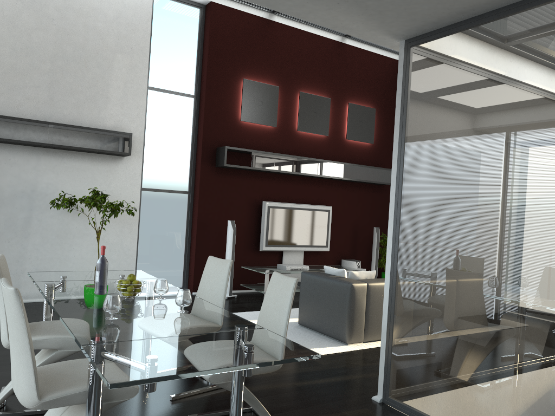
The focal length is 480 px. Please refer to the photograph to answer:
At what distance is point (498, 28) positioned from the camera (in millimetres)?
2946

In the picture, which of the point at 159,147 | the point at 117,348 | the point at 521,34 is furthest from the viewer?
the point at 159,147

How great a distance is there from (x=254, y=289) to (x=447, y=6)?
5215 millimetres

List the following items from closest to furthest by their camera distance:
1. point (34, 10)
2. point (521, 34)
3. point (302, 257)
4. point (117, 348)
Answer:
point (117, 348)
point (521, 34)
point (34, 10)
point (302, 257)

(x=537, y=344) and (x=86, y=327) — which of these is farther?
(x=537, y=344)

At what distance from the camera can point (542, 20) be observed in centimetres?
272

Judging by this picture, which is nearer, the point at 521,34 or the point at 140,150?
the point at 521,34

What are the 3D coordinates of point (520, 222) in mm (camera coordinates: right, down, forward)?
(1397, 86, 2762)

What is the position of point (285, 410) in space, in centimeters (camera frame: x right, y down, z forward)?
(6, 140, 331)

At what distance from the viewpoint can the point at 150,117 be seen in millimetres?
7121

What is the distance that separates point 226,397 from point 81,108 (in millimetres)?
4573

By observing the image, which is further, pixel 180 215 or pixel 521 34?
pixel 180 215

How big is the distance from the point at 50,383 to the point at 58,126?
4397 mm

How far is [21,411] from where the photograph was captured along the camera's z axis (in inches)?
117

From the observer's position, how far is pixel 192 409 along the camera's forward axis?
10.6 feet

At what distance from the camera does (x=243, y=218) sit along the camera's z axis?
7783 millimetres

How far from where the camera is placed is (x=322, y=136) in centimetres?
861

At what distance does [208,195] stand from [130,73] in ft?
6.80

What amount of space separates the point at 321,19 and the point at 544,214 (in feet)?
6.18

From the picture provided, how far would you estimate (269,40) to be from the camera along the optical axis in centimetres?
794

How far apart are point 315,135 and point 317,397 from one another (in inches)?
222

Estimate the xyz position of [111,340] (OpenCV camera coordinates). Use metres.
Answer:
(-0.75, 0.61, 2.19)

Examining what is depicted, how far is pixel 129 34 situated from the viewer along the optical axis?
671 cm
